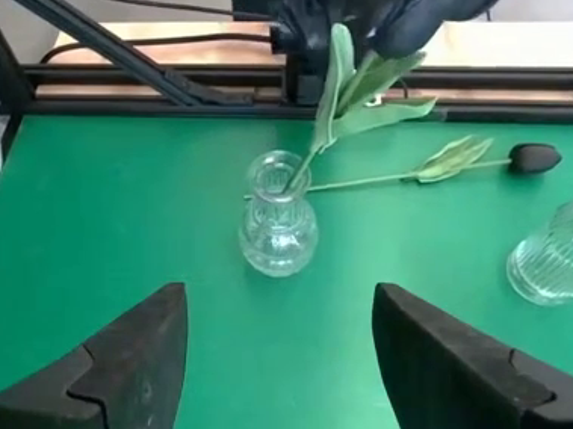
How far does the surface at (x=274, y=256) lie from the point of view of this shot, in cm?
44.4 centimetres
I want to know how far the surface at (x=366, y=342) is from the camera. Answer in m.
0.454 metres
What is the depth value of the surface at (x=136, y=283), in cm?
47.6 centimetres
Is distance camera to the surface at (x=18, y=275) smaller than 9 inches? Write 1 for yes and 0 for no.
0
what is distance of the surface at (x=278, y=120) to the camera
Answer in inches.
23.3 inches
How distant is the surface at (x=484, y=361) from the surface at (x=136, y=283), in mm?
444 millimetres
